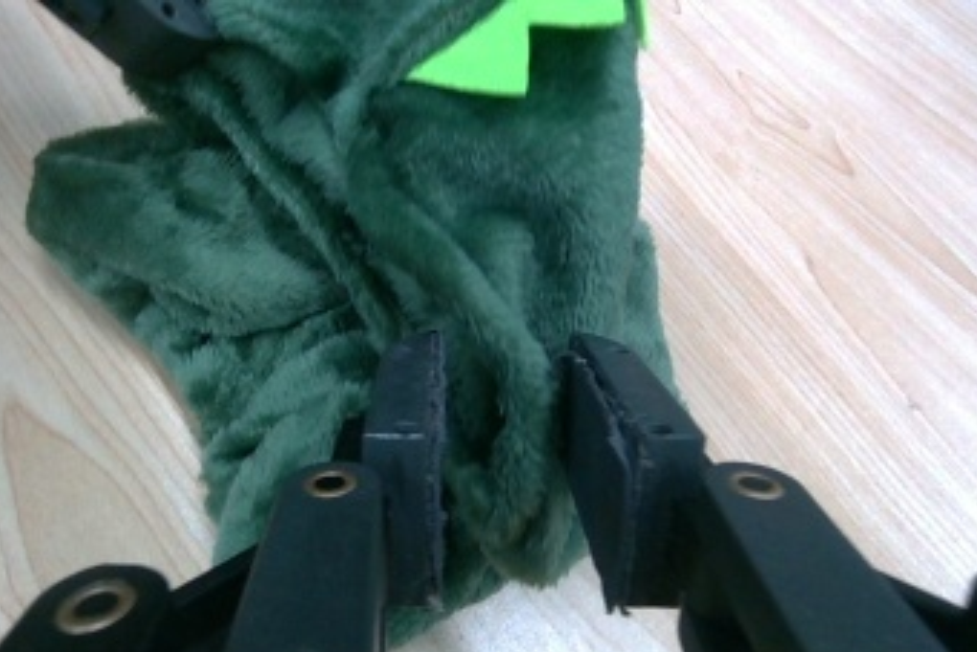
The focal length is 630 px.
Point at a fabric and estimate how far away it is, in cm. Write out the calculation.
Location: (331, 208)
Opposite edges: (138, 336), (653, 287)
Apparent span = √((653 − 138)² + (336 − 287)²) = 517 px
Actual span ≈ 12.5 cm
Depth = focal length × actual span / apparent span = 630 × 12.5 / 517 = 15.2 cm
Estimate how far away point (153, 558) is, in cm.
14.3
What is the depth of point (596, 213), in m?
0.11
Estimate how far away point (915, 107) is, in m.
0.26
